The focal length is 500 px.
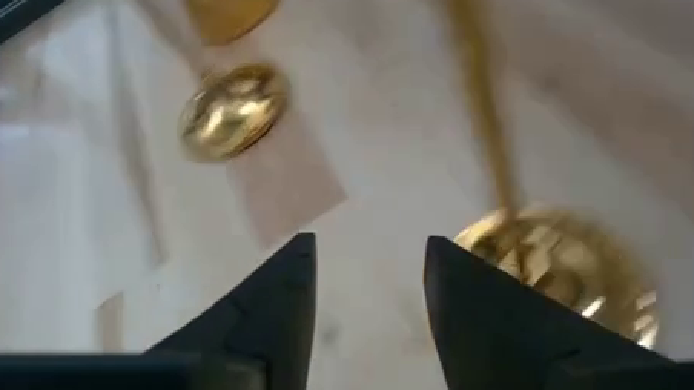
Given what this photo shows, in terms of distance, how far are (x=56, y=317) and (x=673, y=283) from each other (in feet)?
0.857

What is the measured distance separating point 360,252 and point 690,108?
13.0 cm

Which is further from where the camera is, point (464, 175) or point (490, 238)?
point (464, 175)

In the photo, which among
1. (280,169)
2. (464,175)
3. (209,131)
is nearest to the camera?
(464,175)

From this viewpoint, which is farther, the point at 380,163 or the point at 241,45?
the point at 241,45

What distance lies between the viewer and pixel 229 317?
6.7 centimetres

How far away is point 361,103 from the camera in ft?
0.793

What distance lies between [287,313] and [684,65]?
0.192 metres

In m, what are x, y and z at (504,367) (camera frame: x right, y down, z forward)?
(0.021, 0.023, 0.068)

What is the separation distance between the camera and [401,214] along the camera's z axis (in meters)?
0.201

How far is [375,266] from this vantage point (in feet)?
0.635

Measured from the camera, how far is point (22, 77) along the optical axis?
41.4 cm

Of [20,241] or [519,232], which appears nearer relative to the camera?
[519,232]

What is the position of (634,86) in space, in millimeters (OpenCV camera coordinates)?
(110, -42, 192)

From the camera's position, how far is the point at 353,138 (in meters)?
0.232

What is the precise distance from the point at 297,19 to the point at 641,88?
0.632 ft

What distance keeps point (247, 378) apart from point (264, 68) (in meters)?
0.248

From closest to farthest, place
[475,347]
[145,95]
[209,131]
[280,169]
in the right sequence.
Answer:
[475,347] → [280,169] → [209,131] → [145,95]

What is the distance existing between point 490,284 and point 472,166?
12.7 cm

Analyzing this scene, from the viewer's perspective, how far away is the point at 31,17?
47.3 centimetres

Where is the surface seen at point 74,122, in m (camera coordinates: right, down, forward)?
(-0.192, -0.051, 0.338)

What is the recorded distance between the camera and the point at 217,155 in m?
0.258

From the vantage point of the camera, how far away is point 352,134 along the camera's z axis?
0.234 m
